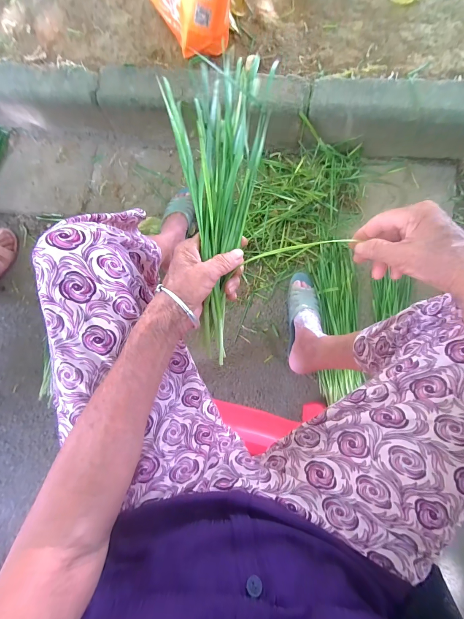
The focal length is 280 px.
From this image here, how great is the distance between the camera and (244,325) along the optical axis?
723mm

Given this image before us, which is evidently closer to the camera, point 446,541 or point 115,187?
point 446,541

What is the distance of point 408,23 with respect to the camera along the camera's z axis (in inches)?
26.69

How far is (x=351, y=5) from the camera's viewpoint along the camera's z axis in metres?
0.693

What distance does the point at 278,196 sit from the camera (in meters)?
0.726

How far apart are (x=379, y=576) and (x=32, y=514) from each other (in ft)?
1.015

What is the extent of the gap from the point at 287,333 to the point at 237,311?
0.139 metres

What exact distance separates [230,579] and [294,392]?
1.630 feet

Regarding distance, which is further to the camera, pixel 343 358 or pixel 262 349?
pixel 262 349

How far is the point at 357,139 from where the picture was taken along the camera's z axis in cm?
69.6

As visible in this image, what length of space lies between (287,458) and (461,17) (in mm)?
1069

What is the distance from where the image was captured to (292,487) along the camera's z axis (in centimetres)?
30.3

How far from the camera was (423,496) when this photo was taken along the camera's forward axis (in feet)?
0.855

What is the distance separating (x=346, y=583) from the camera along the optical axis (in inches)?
9.50

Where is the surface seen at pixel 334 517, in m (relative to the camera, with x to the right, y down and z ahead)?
(0.102, 0.207, 0.280)

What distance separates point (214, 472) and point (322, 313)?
476 mm

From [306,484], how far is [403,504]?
8.9 centimetres

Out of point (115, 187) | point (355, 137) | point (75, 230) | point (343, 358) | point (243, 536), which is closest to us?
point (243, 536)

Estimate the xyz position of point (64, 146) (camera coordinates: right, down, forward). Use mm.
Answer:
(-473, -460, 792)

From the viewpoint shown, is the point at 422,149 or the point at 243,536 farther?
the point at 422,149

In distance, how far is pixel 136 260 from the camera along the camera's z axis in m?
0.351

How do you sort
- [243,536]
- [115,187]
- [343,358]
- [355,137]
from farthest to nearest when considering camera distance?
[115,187]
[355,137]
[343,358]
[243,536]

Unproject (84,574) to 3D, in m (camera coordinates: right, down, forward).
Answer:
(-0.121, 0.217, 0.230)
